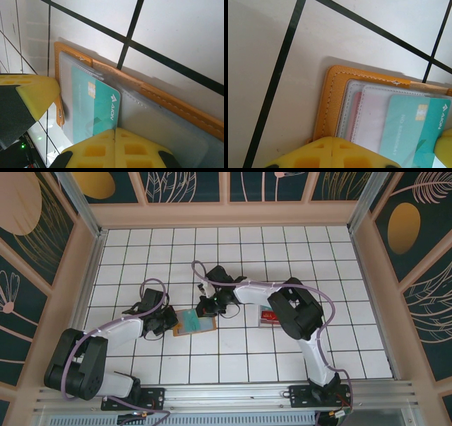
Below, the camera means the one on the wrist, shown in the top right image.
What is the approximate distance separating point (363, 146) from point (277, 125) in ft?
0.168

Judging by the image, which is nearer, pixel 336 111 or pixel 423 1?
pixel 336 111

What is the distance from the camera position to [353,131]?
0.098 metres

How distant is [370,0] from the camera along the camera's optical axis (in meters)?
0.097

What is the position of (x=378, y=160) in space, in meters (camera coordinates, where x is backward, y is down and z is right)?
(-0.069, 0.030, 0.015)

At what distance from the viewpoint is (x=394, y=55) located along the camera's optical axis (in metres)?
0.112

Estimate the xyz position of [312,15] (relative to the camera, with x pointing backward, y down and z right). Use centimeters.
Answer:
(-8.4, -3.4, -1.4)

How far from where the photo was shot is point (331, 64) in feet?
0.303

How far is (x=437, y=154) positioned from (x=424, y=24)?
9.3 cm

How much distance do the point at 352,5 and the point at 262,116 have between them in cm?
7.3

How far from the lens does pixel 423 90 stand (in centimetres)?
12.4

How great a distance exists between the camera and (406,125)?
0.114 meters

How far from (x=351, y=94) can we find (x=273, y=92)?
0.132ft

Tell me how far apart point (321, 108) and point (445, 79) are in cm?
10.5

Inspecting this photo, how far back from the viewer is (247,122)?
78 mm

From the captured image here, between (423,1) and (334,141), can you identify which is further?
(423,1)

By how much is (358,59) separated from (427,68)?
60mm

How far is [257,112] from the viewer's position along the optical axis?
0.259ft

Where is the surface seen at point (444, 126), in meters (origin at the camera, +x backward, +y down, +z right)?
(-0.137, 0.033, 0.080)

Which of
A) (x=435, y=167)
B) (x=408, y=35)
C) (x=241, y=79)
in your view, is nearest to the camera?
(x=241, y=79)

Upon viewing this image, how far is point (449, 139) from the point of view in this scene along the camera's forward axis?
0.123 meters

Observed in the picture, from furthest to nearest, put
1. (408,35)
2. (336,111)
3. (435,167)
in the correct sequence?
(435,167) → (408,35) → (336,111)

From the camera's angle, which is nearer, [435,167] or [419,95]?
[419,95]
